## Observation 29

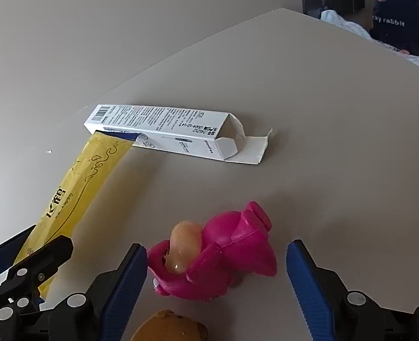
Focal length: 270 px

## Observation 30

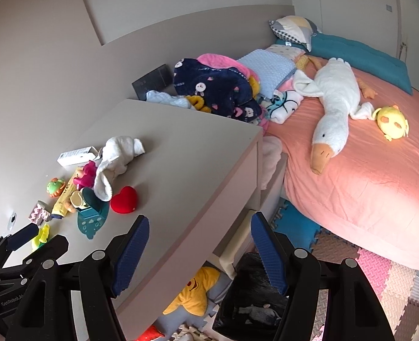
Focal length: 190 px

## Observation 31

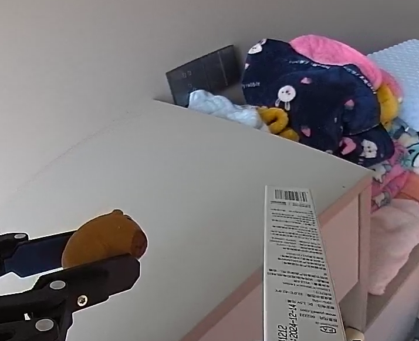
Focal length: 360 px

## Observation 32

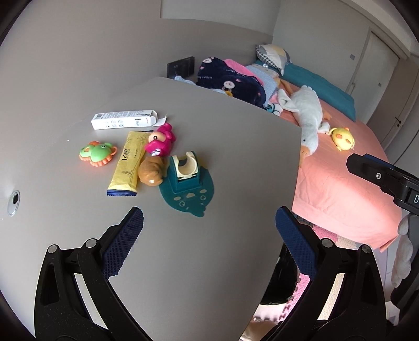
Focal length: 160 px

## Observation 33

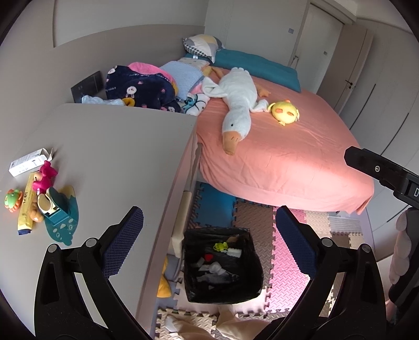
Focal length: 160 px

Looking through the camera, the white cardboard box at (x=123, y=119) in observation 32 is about 28 cm away.
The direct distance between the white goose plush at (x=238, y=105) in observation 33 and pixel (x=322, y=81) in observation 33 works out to 298 cm.
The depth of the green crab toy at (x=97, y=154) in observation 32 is 21 cm.
